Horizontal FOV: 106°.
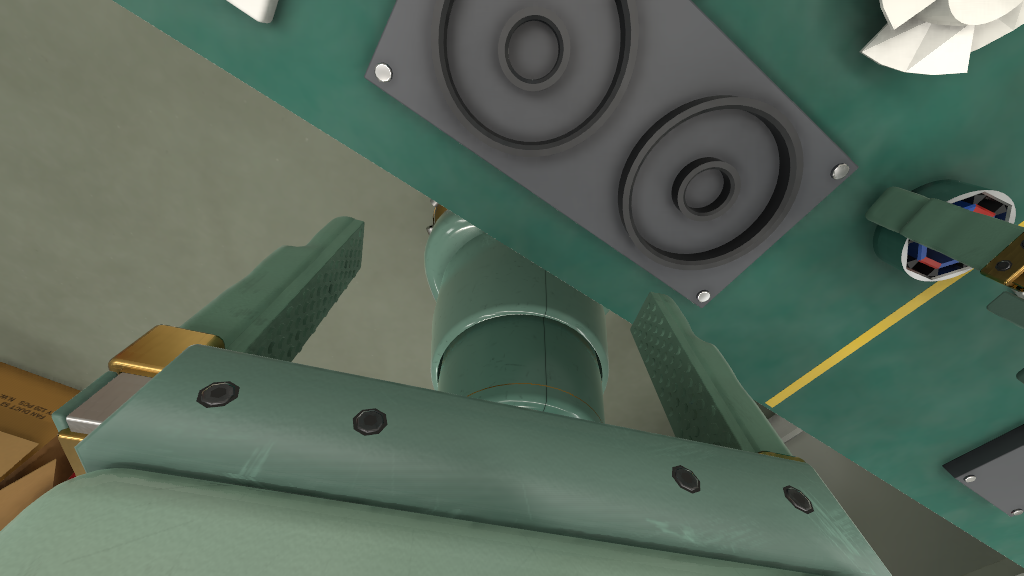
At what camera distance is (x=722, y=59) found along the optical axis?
0.635ft

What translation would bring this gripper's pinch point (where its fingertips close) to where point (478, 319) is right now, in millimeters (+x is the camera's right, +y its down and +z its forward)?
(-51, 53, 461)

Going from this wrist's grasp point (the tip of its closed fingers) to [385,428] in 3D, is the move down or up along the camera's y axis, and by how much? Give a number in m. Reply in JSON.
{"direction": "down", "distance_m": 0.024}

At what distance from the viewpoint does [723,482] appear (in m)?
0.064

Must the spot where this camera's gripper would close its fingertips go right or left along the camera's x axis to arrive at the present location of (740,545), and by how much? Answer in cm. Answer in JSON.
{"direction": "right", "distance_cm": 3.4}

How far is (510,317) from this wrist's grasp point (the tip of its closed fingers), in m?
0.460

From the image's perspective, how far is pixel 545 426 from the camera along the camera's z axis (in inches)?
2.54

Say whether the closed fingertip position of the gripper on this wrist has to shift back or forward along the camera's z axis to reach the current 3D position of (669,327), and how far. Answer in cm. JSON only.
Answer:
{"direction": "back", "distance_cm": 1.8}

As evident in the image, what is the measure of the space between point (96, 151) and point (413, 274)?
85.0 cm

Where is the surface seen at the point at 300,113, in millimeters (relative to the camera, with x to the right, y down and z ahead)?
(-118, -98, 218)

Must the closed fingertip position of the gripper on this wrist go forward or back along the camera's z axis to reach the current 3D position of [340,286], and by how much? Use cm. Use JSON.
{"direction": "back", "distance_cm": 2.4}

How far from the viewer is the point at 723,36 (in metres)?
0.189

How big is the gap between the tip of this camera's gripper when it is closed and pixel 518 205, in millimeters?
104

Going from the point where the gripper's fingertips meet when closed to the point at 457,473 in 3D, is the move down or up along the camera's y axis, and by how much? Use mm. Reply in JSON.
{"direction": "down", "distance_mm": 29}

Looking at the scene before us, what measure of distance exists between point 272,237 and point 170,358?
1.239m

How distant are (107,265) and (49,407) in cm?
64.5

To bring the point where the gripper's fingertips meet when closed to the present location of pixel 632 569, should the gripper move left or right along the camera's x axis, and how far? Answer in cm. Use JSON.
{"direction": "right", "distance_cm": 1.7}

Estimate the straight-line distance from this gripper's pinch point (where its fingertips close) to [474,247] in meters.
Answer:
0.648

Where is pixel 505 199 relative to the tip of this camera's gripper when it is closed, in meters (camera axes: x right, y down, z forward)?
(-0.002, -0.052, 0.090)

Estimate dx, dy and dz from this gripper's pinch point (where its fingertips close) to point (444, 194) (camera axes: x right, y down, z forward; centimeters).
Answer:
(-4.0, -5.4, 8.9)
